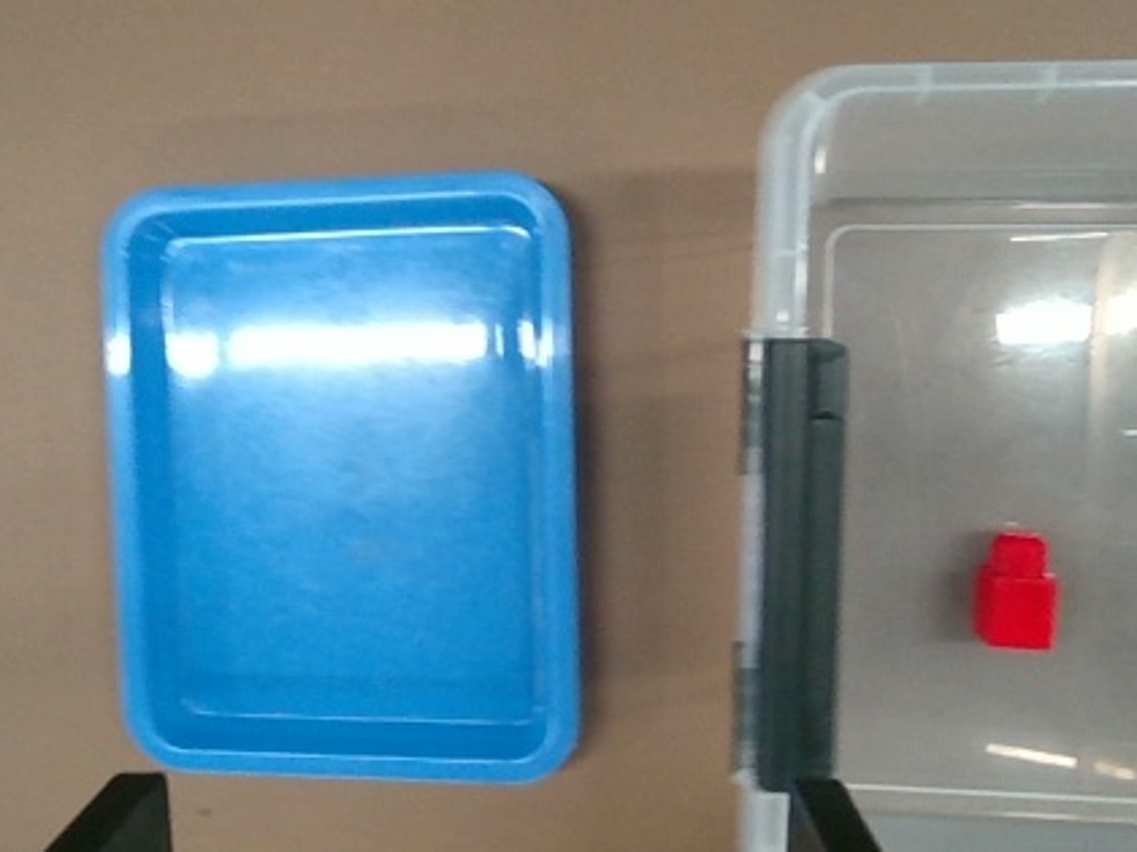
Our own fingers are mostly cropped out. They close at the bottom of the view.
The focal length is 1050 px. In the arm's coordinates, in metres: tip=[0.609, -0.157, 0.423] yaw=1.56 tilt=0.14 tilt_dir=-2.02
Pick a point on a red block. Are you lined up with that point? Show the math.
Red block: pixel (1013, 582)
Going straight down, the gripper lands at: (623, 531)
Offset right in the picture ≈ 0.197 m
Offset up in the picture ≈ -0.024 m
Picture right, in the arm's axes = (cos(yaw), sin(yaw)) = (cos(1.56), sin(1.56)) = (0.011, 1.000)
Picture up, in the arm's axes = (-sin(yaw), cos(yaw)) = (-1.000, 0.011)
Move = offset right · picture right + offset up · picture up = 0.197 · (0.011, 1.000) + (-0.024) · (-1.000, 0.011) = (0.026, 0.197) m
New position = tip + move = (0.609, -0.157) + (0.026, 0.197) = (0.635, 0.040) m
Length of the move = √(0.026² + 0.197²) = 0.199 m
Lined up (within 0.02 m)? 0.199 ≥ 0.02, so no
